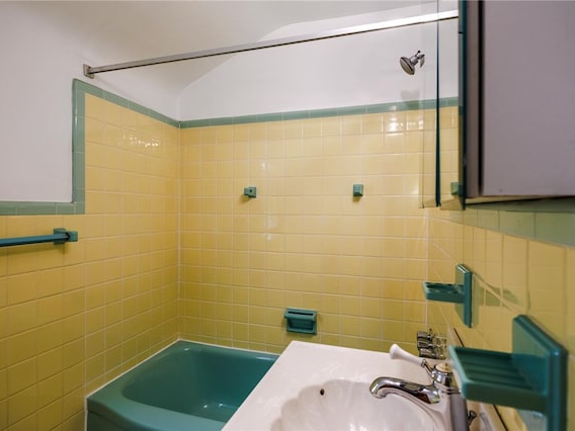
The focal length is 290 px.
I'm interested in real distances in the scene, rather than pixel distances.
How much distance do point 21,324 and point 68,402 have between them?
0.44 m

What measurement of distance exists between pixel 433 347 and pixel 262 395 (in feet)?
2.11

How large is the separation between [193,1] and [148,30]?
0.90 ft

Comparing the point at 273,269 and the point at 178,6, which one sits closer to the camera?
the point at 178,6

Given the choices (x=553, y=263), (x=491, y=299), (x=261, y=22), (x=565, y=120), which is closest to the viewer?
(x=565, y=120)

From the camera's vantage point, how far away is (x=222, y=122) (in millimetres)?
1876

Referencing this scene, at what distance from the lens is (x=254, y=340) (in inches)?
72.1

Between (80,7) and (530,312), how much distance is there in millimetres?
1697

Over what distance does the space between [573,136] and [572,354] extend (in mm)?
200

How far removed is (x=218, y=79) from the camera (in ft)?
6.16

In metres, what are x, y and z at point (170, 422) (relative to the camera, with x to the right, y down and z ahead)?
(-0.47, 0.83, 1.16)

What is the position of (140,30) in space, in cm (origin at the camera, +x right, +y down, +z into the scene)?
(-71, -89, 139)

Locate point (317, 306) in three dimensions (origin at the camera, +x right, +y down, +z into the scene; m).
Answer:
(0.18, 0.54, 1.74)

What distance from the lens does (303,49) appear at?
1.73 m

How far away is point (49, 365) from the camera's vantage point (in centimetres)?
119

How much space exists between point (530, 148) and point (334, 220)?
58.0 inches

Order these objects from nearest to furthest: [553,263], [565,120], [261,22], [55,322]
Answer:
[565,120], [553,263], [55,322], [261,22]

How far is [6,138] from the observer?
40.8 inches

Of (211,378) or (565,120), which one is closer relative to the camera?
(565,120)

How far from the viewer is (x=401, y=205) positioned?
5.29 feet

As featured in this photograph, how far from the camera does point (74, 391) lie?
1.29 meters

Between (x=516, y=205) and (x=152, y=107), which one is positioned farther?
(x=152, y=107)

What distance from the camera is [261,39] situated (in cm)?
177
